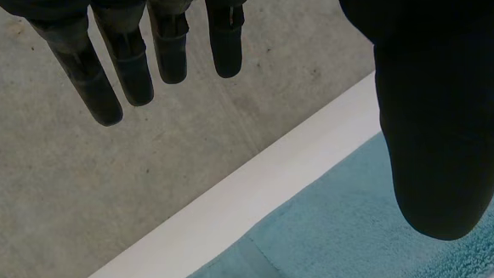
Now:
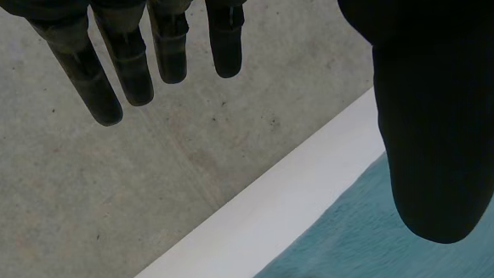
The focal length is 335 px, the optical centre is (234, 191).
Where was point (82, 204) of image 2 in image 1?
[134, 139]
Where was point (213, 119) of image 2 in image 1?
[258, 65]
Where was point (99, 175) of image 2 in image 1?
[151, 113]
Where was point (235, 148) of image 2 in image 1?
[277, 95]
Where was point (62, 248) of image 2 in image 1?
[116, 179]
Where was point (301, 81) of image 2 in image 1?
[344, 31]
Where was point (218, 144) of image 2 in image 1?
[261, 90]
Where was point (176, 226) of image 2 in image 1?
[218, 166]
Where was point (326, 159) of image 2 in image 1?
[369, 107]
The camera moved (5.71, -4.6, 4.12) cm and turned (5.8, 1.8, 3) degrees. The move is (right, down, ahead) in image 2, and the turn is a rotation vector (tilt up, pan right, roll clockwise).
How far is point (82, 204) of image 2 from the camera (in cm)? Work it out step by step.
Match in image 1: (134, 139)
Lens distortion: small
Without the rotation = (134, 139) rotated by (-5.8, -1.8, -3) degrees = (122, 179)
Disparity in x = 122 − 82 = 40 px
Pixels from centre = 122 − 234 = -112 px
Depth = (focal length × move right − pixels from centre × move ahead) / disparity = (335 × 5.71 − (-112) × 4.12) / 40 = (1912.85 − (-461.44)) / 40 = 2374.29 / 40 = 59.4 cm
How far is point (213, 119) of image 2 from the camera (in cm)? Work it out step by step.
Match in image 1: (258, 65)
Lens distortion: small
Without the rotation = (258, 65) rotated by (-5.8, -1.8, -3) degrees = (241, 102)
Disparity in x = 241 − 213 = 28 px
Pixels from centre = 241 − 234 = 7 px
Depth = (focal length × move right − pixels from centre × move ahead) / disparity = (335 × 5.71 − 7 × 4.12) / 28 = (1912.85 − 28.84) / 28 = 1884.01 / 28 = 67.3 cm
